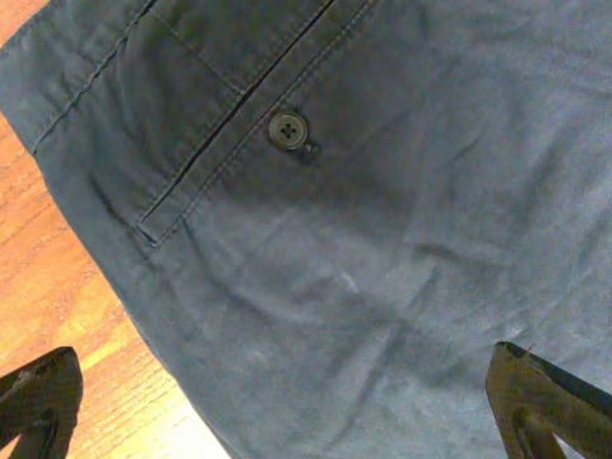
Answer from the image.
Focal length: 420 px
Operator: Which would the camera see as farther away: the surface at <264, 54> or the surface at <548, 402>?
Robot: the surface at <264, 54>
Operator: how far away is the surface at <525, 133> from the camera in this shot
Use m.
Robot: 0.159 m
Operator: distance camera the surface at <458, 205>
Use m.
Robot: 0.162 m
Operator: Does the surface at <56, 343> sit beyond the 0.36 m mark from the camera? Write 1 for yes and 0 for no.
Robot: 0
